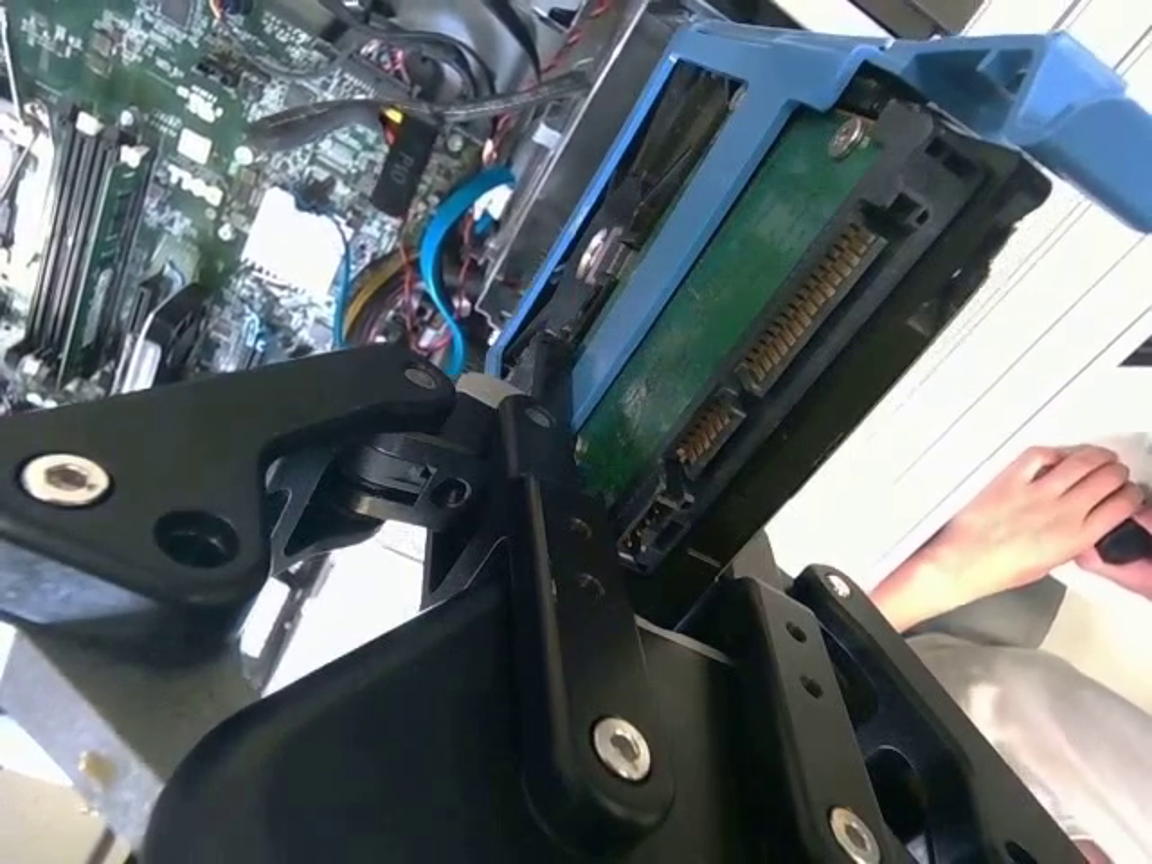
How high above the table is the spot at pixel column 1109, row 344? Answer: 0.0 in.
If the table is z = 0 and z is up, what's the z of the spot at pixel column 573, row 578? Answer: 11.9 in.
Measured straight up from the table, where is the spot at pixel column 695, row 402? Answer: 10.7 in.
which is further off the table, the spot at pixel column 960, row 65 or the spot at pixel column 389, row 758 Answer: The spot at pixel column 389, row 758.
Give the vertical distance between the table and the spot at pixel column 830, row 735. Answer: 12.4 in.
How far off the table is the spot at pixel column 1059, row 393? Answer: 0.0 in.
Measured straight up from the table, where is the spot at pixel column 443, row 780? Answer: 12.8 in.
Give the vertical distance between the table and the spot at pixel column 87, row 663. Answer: 12.6 in.
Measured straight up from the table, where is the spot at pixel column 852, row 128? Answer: 10.3 in.
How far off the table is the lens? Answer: 14.2 in.
